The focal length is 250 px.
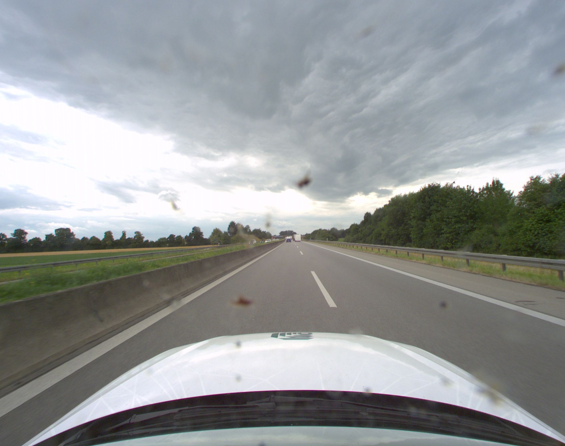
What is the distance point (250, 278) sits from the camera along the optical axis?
9679 millimetres

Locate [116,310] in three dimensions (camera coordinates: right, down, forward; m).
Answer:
(-3.03, 1.58, 4.61)

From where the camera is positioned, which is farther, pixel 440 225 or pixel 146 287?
pixel 440 225

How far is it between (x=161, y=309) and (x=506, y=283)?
375 inches

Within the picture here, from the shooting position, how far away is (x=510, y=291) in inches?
248

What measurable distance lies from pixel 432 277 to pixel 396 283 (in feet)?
5.78

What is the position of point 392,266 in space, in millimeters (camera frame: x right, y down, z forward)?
(5410, 2127, 12192)

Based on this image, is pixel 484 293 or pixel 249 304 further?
pixel 484 293

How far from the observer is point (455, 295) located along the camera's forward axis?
6.10 m

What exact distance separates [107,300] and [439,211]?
57294 mm

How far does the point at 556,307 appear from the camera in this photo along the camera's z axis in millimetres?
4852

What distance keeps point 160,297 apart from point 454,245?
53.1 metres

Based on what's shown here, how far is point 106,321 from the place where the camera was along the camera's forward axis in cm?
423

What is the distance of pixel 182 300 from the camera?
630 centimetres

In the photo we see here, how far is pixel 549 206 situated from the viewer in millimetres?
29974

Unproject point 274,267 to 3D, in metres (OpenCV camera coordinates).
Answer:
(-0.40, 2.31, 13.18)

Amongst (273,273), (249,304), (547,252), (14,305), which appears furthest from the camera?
(547,252)

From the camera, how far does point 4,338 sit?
2.91 m

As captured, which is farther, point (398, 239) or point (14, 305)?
point (398, 239)

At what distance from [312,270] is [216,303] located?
6.40 meters

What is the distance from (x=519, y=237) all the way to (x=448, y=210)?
17.2 meters

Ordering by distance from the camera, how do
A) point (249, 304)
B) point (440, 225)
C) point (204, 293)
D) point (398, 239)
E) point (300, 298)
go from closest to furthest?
point (249, 304) < point (300, 298) < point (204, 293) < point (440, 225) < point (398, 239)

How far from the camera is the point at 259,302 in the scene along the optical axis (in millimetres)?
5882
